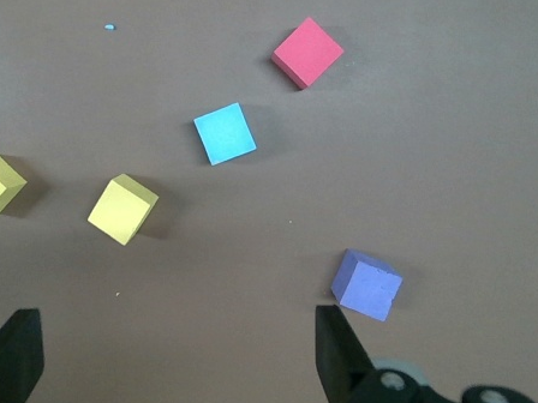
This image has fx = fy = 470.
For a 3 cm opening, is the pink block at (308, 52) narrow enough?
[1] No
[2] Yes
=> 1
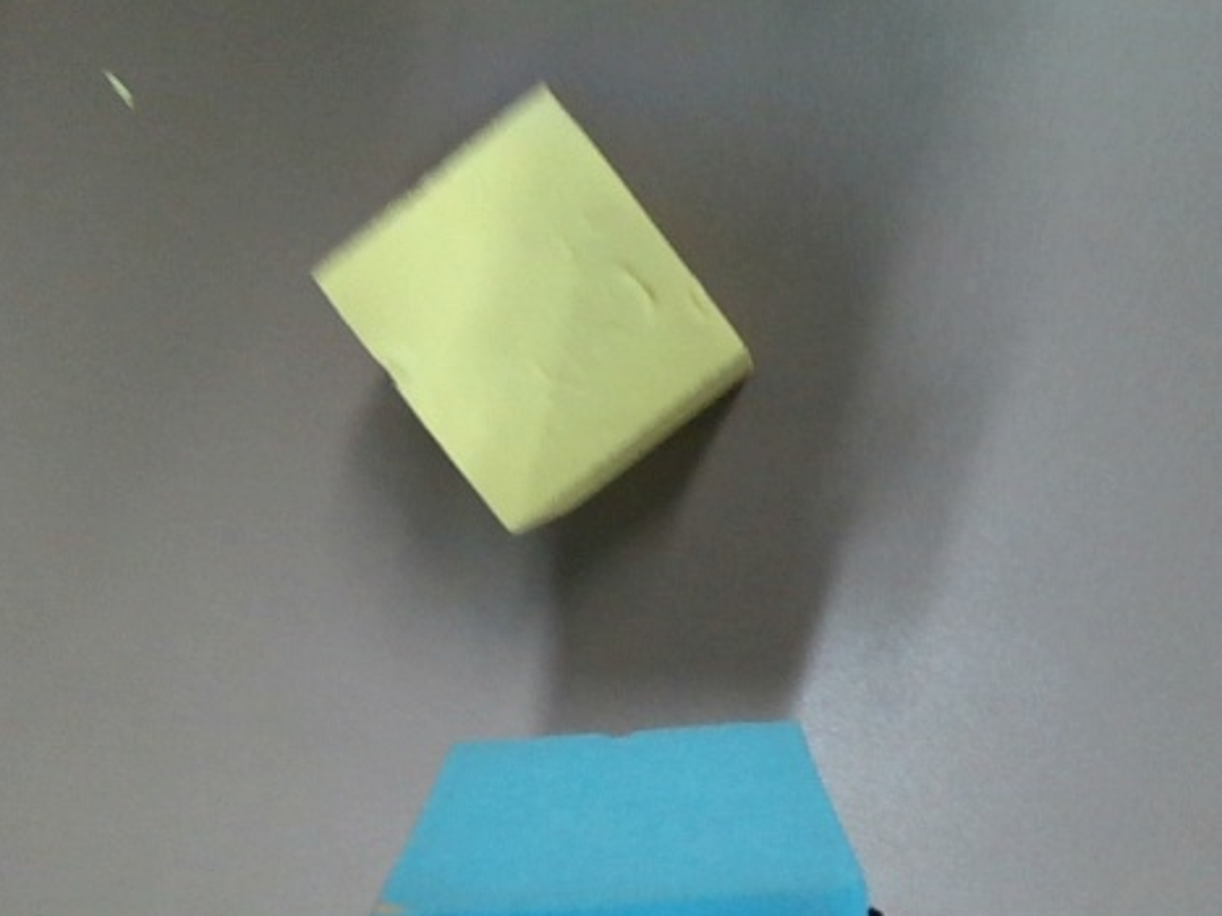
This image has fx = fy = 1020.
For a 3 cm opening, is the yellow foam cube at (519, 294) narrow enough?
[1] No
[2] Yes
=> 1
